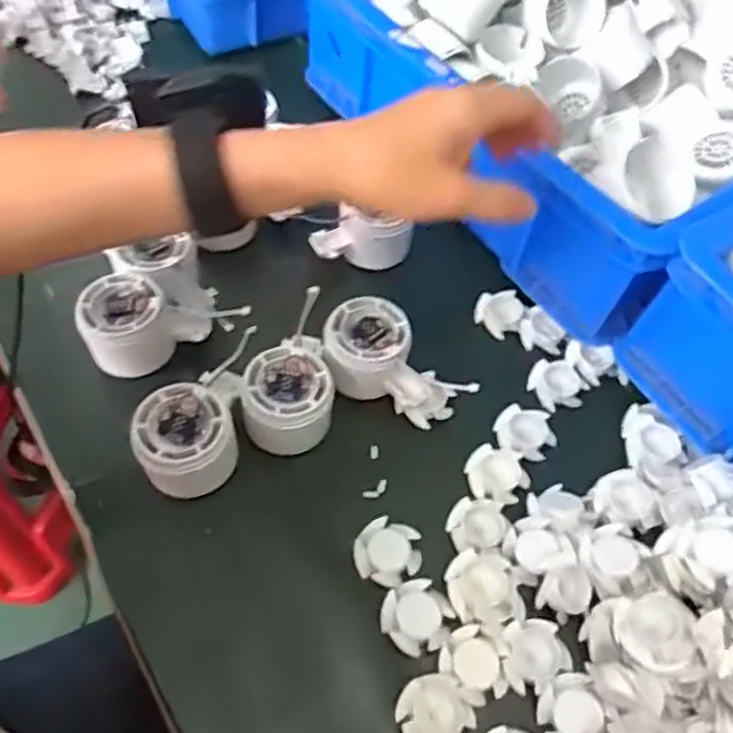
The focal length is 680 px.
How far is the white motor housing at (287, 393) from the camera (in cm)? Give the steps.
Edge pixels: (287, 344), (287, 456)
Actual span: about 7.5 cm
Span in the image = 456 - 344 = 112 px
Distance from the camera = focal length * actual span / span in the image = 680 * 7.5 / 112 = 45.5 cm
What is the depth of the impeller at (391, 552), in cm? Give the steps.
Edge pixels: (387, 516), (387, 588)
Actual span: about 4.5 cm
Span in the image = 588 - 516 = 72 px
Distance from the camera = focal length * actual span / span in the image = 680 * 4.5 / 72 = 42.5 cm
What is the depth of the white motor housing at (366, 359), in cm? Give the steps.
Edge pixels: (367, 295), (367, 400)
Actual span: about 7.4 cm
Span in the image = 400 - 295 = 105 px
Distance from the camera = focal length * actual span / span in the image = 680 * 7.4 / 105 = 47.9 cm
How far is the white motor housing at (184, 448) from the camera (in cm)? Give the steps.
Edge pixels: (184, 382), (184, 499)
Actual span: about 7.3 cm
Span in the image = 499 - 382 = 117 px
Distance from the camera = focal length * actual span / span in the image = 680 * 7.3 / 117 = 42.4 cm
